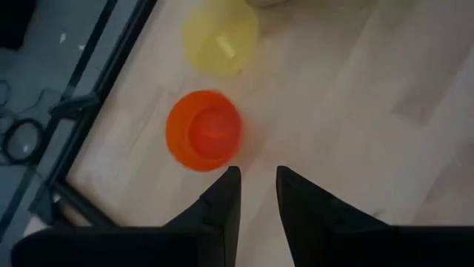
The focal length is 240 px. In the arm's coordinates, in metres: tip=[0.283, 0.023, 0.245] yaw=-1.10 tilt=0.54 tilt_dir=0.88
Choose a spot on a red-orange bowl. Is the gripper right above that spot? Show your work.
Red-orange bowl: pixel (204, 129)
Where the gripper would land: (286, 172)
Offset right in the image ~ -0.129 m
Offset up in the image ~ 0.069 m
Image right, in the arm's axes = (cos(yaw), sin(yaw)) = (cos(-1.10), sin(-1.10)) = (0.454, -0.891)
Image up, in the arm's axes = (-sin(yaw), cos(yaw)) = (0.891, 0.454)
Move = offset right * image right + offset up * image up = -0.129 * (0.454, -0.891) + 0.069 * (0.891, 0.454) = (0.003, 0.146) m
Target = tip + move = (0.283, 0.023) + (0.003, 0.146) = (0.286, 0.169) m
Length of the move = sqrt(0.003**2 + 0.146**2) = 0.146 m
Lined up (within 0.02 m)? 0.146 >= 0.02, so no
